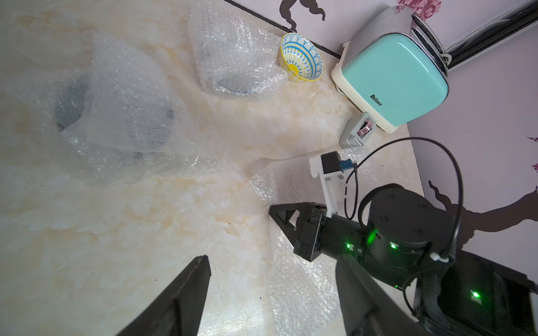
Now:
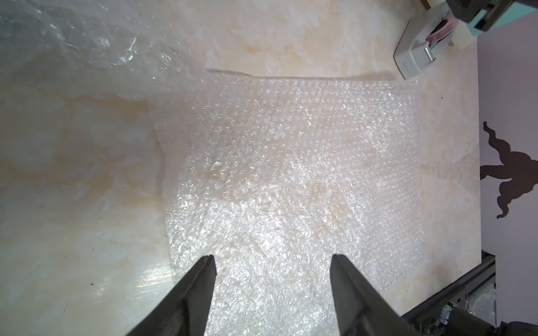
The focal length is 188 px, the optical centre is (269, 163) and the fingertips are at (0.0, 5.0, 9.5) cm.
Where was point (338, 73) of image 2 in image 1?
[300, 156]
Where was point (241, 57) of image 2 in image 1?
[242, 153]
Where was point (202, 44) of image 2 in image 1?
[221, 148]
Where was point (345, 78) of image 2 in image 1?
[306, 158]
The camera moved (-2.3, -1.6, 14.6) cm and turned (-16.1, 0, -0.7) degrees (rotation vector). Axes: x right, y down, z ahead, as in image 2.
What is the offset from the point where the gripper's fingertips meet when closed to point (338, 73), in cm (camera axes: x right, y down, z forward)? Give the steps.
Match in image 1: (300, 156)
Lens distortion: small
Without the rotation = (300, 156) rotated by (16.1, 0, 0.7) degrees = (302, 101)
Shift in x = 302 - 338 = -36 px
Pixels from centre = 302 - 269 = 33 px
Depth = (focal length * move right - pixels from centre * move ahead) / shift = (188 * (-2.3) - 33 * 14.6) / (-36) = (-432.4 - 481.8) / (-36) = -914.2 / (-36) = 25.4 cm
Right of the camera ~ 9.3 cm
Down from the camera ~ -11.3 cm
Offset = (right, down, depth) - fingertips = (9.3, -11.3, 25.4) - (0.0, 5.0, 9.5) = (9.3, -16.3, 15.9) cm
Is that point where the fingertips would close? no
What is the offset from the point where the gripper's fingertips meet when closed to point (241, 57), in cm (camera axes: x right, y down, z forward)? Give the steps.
Match in image 1: (242, 153)
Lens distortion: small, but non-square pixels can throw off triangulation
Depth by eye ~ 19.3 cm
Right of the camera ~ -2.9 cm
Down from the camera ~ -10.1 cm
Offset = (right, down, depth) - fingertips = (-2.9, -10.1, 19.3) - (0.0, 5.0, 9.5) = (-2.9, -15.1, 9.8) cm
Is that point where the fingertips would close? no
